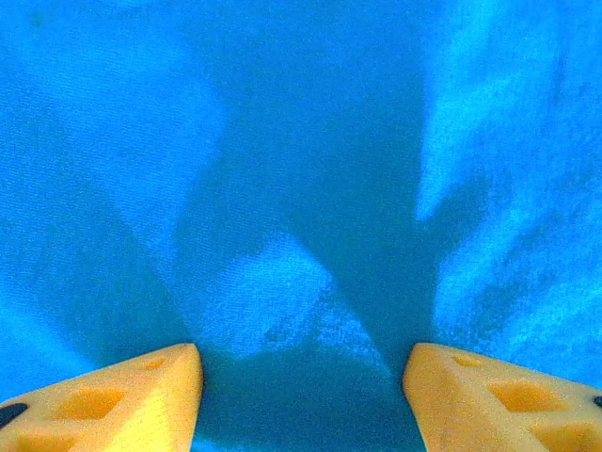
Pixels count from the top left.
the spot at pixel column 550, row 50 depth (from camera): 7.6 centimetres
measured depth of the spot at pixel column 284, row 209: 8.2 centimetres
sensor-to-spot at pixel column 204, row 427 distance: 9.3 centimetres
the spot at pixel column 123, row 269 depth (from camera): 8.7 centimetres
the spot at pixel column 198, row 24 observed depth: 7.8 centimetres
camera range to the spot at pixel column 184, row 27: 7.8 centimetres
